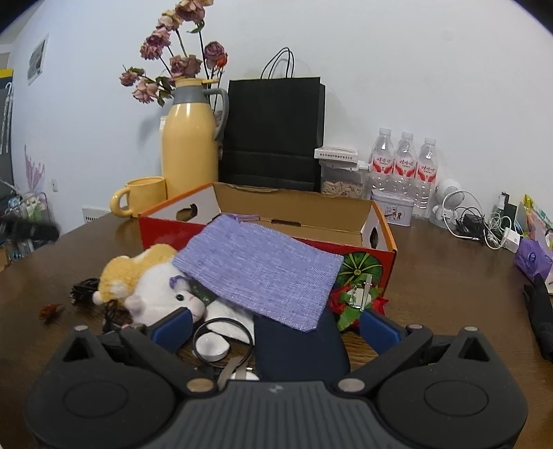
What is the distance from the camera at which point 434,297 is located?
298 mm

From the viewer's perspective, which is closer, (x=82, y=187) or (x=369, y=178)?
(x=369, y=178)

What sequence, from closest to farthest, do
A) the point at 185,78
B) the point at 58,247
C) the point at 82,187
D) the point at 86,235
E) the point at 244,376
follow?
the point at 244,376
the point at 58,247
the point at 86,235
the point at 185,78
the point at 82,187

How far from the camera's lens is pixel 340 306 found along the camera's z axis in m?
0.24

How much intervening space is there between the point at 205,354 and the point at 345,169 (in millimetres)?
494

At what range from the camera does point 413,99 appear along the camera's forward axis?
20.92 inches

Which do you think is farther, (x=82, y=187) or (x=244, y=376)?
(x=82, y=187)

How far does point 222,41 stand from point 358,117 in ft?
1.61

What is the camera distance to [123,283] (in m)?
0.22

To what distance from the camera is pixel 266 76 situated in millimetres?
625

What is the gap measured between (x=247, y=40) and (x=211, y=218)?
57.9cm

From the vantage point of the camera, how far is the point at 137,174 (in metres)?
0.90

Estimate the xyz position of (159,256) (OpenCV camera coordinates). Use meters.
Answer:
(-0.115, 0.007, 0.234)

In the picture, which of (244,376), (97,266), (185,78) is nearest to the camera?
(244,376)

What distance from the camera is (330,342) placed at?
7.44 inches

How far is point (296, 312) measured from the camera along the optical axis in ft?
0.64

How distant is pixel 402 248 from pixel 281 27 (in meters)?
0.69

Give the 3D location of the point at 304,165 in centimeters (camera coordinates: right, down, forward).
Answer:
(6.5, -20.0, 59.1)

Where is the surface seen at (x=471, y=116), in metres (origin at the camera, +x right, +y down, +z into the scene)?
(0.539, -0.365, 0.484)

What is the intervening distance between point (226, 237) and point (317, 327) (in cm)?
12.5

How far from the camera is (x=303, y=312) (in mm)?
196

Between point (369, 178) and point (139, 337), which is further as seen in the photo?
point (369, 178)

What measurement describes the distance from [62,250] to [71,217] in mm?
1200
